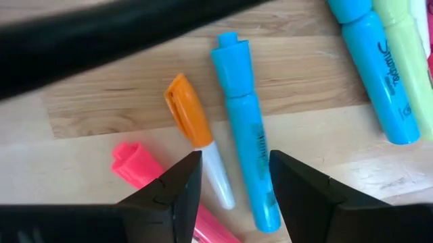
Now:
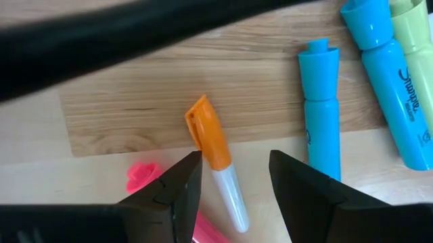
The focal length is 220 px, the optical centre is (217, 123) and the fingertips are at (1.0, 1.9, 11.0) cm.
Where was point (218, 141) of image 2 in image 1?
[199, 120]
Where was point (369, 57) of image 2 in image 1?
[348, 30]
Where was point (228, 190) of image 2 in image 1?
[211, 168]
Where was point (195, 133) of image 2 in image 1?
[176, 113]
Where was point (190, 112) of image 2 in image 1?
[169, 91]
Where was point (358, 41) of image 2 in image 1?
[337, 14]
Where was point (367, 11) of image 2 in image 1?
out of view
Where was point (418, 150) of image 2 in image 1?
[400, 124]
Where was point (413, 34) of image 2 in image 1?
[391, 6]
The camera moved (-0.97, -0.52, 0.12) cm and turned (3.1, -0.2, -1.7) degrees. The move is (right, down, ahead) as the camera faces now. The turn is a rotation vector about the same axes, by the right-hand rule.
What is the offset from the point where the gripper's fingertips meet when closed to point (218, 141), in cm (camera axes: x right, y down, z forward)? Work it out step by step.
Match in image 1: (199, 120)
Lens distortion: small
With the camera's turn undone = (199, 120) rotated by (-3.1, 0.2, 1.7) degrees = (200, 131)
Disparity in x = 200 - 218 = -18 px
Pixels from centre = 200 - 217 = -17 px
Depth = (focal length · move right - pixels from centre · move ahead) / disparity = (220 · (-0.97) - (-17) · 0.12) / (-18) = (-213.4 - (-2.04)) / (-18) = -211.36 / (-18) = 11.7 cm
Right of the camera = (x - centre x) · depth / focal length = (218 - 217) · 11.7 / 220 = 0.1 cm
Down from the camera = (y - centre y) · depth / focal length = (141 - 123) · 11.7 / 220 = 1.0 cm
From the fingertips = (right, down, depth) - fingertips = (0.1, 1.0, 11.7) - (1.0, 1.9, 11.0) = (-0.9, -0.9, 0.7) cm
Between the fingers? maybe
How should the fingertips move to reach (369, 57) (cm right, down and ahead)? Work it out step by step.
Match in image 1: (348, 30)
Lens distortion: small
With the camera's turn undone = (348, 30) rotated by (-3.1, 0.2, 1.7) degrees = (349, 47)
Disparity in x = 349 - 369 = -20 px
Pixels from centre = 349 - 217 = 132 px
Depth = (focal length · move right - pixels from centre · move ahead) / disparity = (220 · (-0.97) - 132 · 0.12) / (-20) = (-213.4 - 15.84) / (-20) = -229.24 / (-20) = 11.5 cm
Right of the camera = (x - centre x) · depth / focal length = (369 - 217) · 11.5 / 220 = 7.9 cm
Down from the camera = (y - centre y) · depth / focal length = (57 - 123) · 11.5 / 220 = -3.5 cm
From the fingertips = (right, down, depth) - fingertips = (7.9, -3.5, 11.5) - (1.0, 1.9, 11.0) = (6.9, -5.4, 0.5) cm
Between the fingers? no
